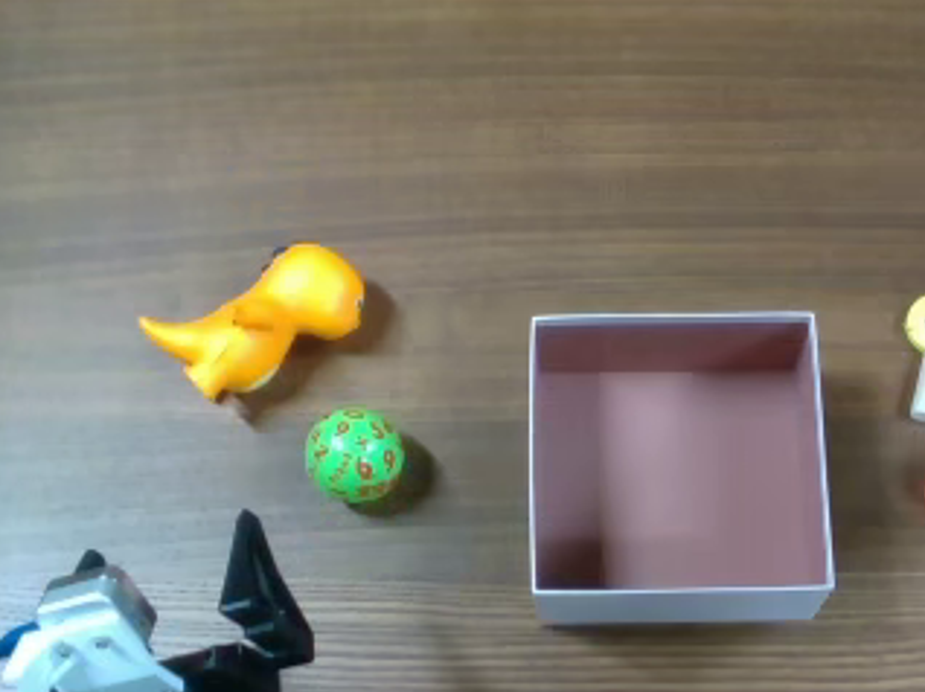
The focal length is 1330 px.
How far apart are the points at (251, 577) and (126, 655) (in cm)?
7.5
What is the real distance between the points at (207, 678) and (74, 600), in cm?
10.4
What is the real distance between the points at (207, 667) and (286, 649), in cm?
5.4
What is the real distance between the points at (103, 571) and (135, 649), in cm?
9.2
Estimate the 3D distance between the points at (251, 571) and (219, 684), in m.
0.062
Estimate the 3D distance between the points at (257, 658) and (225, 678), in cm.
3.2
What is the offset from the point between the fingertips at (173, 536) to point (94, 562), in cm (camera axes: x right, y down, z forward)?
-4.6, 1.5, 0.3
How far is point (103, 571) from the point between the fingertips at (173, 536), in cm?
4.9
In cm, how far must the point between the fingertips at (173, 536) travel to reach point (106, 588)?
5.2
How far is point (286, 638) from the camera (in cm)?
70.8
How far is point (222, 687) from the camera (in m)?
0.704
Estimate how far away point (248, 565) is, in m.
0.706
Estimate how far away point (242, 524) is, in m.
0.733
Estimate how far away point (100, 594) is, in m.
0.761
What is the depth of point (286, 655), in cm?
72.9
